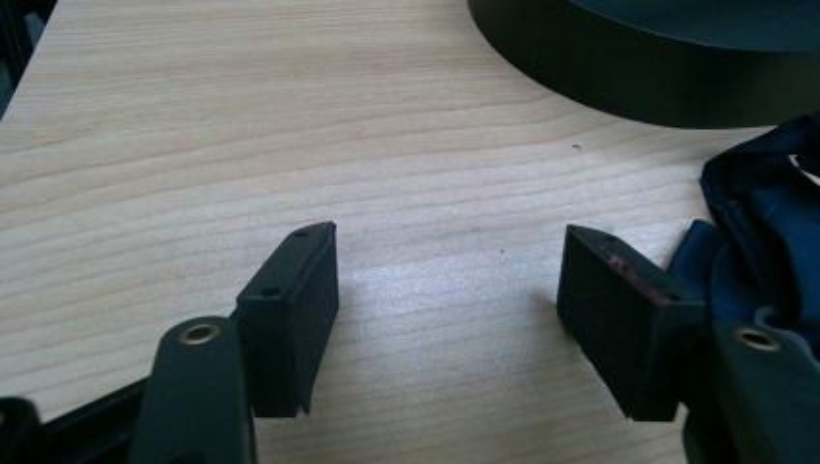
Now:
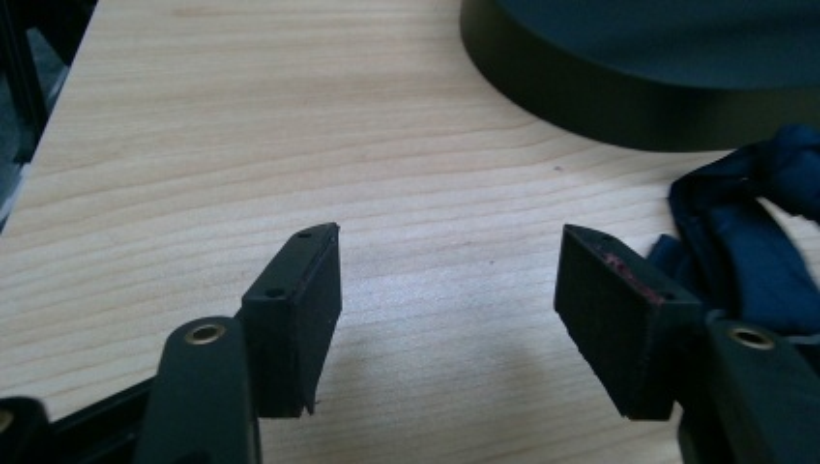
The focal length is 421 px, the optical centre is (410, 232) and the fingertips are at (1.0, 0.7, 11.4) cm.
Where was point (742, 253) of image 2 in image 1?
[795, 240]
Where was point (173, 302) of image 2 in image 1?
[142, 295]
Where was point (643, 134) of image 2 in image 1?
[671, 108]
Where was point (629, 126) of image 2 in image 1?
[657, 99]
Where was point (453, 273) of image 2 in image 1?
[458, 263]
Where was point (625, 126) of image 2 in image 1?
[653, 99]
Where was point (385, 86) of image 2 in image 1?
[385, 56]
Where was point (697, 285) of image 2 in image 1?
[739, 275]
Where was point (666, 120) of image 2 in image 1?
[700, 92]
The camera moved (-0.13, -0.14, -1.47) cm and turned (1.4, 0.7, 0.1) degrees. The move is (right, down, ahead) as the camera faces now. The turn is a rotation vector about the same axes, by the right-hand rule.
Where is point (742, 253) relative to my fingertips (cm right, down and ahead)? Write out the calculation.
In image 1: (795, 240)
Lens distortion: small
Without the rotation = (795, 240) rotated by (-1.4, -0.7, -0.1) degrees = (786, 249)
Shift in x = 786 - 742 = 44 px
Pixels from centre = 786 - 410 = 376 px
Depth = (focal length × move right - pixels from centre × move ahead) / shift = (421 × (-0.13) - 376 × (-1.47)) / 44 = (-54.73 - (-552.72)) / 44 = 497.99 / 44 = 11.3 cm
Right of the camera = (x - centre x) × depth / focal length = (742 - 410) × 11.3 / 421 = 8.9 cm
Down from the camera = (y - centre y) × depth / focal length = (253 - 232) × 11.3 / 421 = 0.6 cm
From the fingertips = (right, down, depth) - fingertips = (8.9, 0.6, 11.3) - (1.0, 0.7, 11.4) = (7.9, -0.1, -0.1) cm
Between the fingers? no
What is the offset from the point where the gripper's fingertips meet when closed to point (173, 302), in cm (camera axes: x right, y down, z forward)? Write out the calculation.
In image 1: (142, 295)
Lens distortion: small
Without the rotation = (142, 295) rotated by (-1.4, -0.7, -0.1) degrees = (134, 307)
Shift in x = 134 - 173 = -39 px
Pixels from centre = 134 - 410 = -276 px
Depth = (focal length × move right - pixels from centre × move ahead) / shift = (421 × (-0.13) - (-276) × (-1.47)) / (-39) = (-54.73 - 405.72) / (-39) = -460.45 / (-39) = 11.8 cm
Right of the camera = (x - centre x) × depth / focal length = (173 - 410) × 11.8 / 421 = -6.6 cm
Down from the camera = (y - centre y) × depth / focal length = (302 - 232) × 11.8 / 421 = 2.0 cm
From the fingertips = (right, down, depth) - fingertips = (-6.6, 2.0, 11.8) - (1.0, 0.7, 11.4) = (-7.6, 1.3, 0.4) cm
Between the fingers? no
